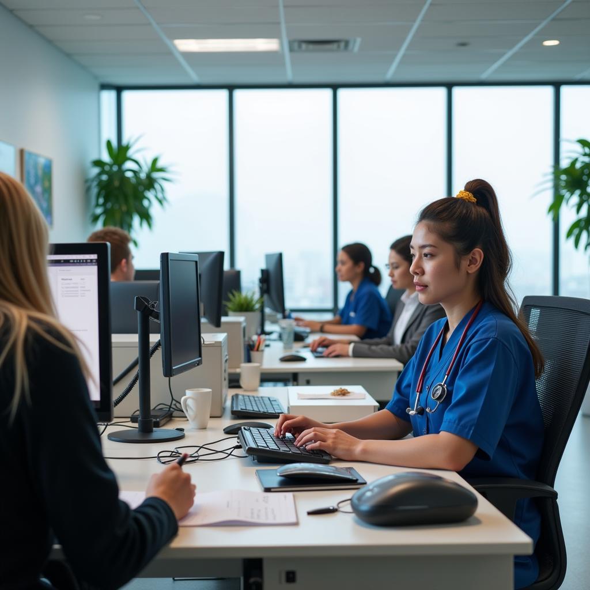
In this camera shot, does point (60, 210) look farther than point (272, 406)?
Yes

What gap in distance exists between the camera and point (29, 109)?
16.7 feet

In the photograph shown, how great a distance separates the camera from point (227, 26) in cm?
511

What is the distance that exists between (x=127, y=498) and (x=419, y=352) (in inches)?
35.2

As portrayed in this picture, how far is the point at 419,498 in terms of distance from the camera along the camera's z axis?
3.76 ft

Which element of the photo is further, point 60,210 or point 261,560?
point 60,210

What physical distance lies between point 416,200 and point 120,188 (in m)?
2.89

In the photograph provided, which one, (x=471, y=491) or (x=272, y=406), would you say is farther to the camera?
(x=272, y=406)

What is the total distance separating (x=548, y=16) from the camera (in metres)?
4.91

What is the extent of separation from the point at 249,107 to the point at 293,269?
66.1 inches

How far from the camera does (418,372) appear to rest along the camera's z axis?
1.83 metres

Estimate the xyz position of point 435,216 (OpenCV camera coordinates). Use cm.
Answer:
(35, -19, 171)

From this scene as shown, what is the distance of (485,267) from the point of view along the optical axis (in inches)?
66.5

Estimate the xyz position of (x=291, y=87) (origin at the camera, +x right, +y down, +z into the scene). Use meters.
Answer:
(-0.04, -2.06, 6.79)

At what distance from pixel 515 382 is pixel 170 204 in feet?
18.8

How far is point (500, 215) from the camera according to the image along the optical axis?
68.8 inches

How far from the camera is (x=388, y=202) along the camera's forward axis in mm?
6875

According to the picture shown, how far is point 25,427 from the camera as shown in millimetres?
896

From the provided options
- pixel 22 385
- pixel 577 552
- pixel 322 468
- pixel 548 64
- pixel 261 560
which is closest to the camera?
pixel 22 385

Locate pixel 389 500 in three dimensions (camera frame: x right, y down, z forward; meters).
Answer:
(0.16, 0.34, 1.14)

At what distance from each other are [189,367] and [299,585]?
877mm

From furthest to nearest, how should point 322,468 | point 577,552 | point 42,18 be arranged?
point 42,18 > point 577,552 > point 322,468

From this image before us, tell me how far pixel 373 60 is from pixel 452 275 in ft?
15.7
